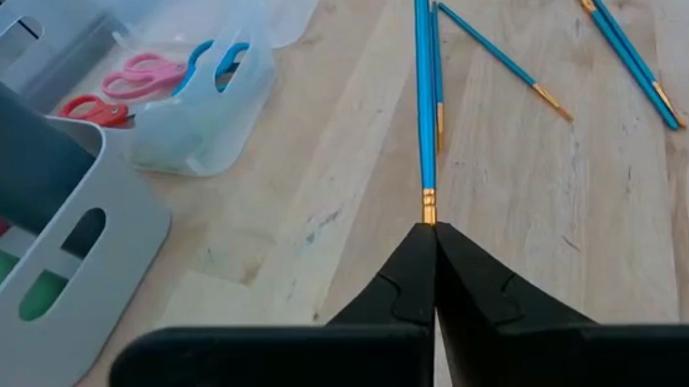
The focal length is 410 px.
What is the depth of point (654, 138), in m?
0.27
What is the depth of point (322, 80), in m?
0.34
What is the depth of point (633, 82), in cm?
30.3
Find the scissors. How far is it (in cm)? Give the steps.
Location: (152, 73)
Endpoints: (101, 88), (179, 62)
Size in pixels = √((179 - 101)² + (88 - 62)²) = 82 px
True size ≈ 6.8 cm
Depth = focal length · true size / size in pixels = 410 · 6.8 / 82 = 34.0 cm
